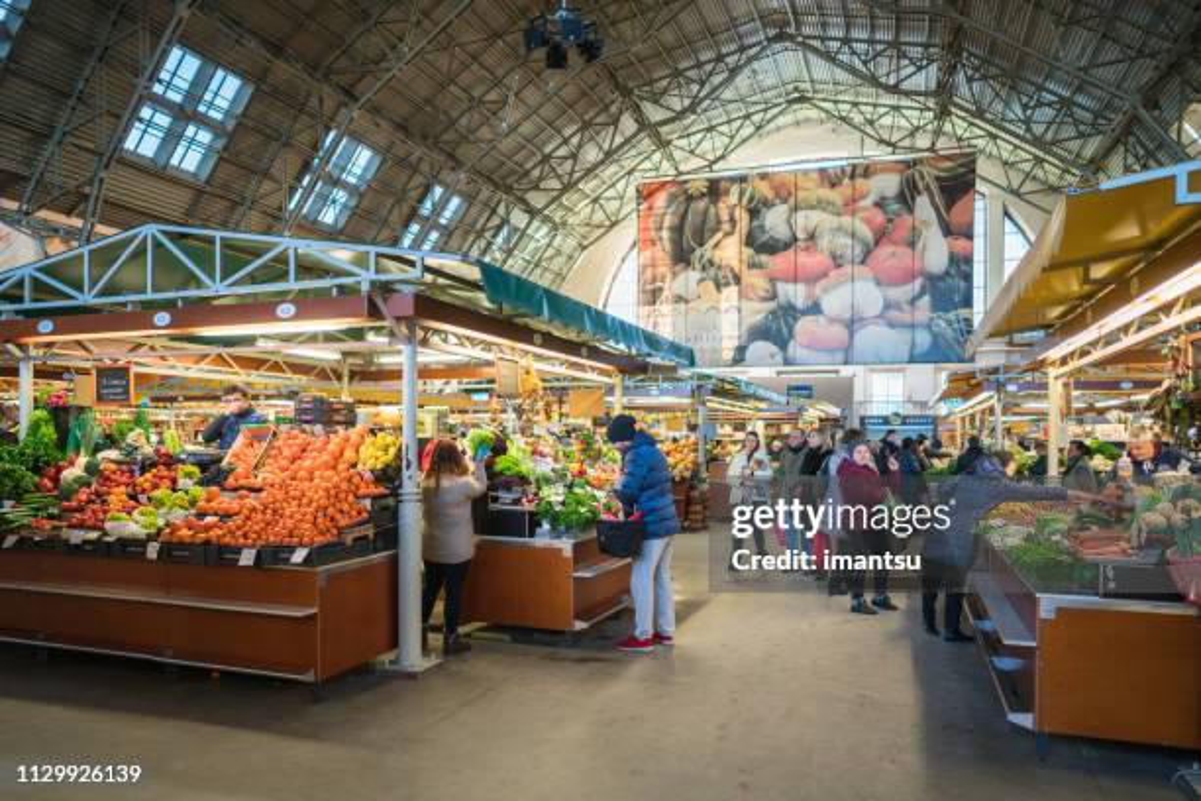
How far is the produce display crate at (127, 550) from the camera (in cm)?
541.4
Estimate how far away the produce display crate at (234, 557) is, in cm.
508.6
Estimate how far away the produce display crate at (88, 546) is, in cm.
553.1
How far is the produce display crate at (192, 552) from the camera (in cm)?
520.7
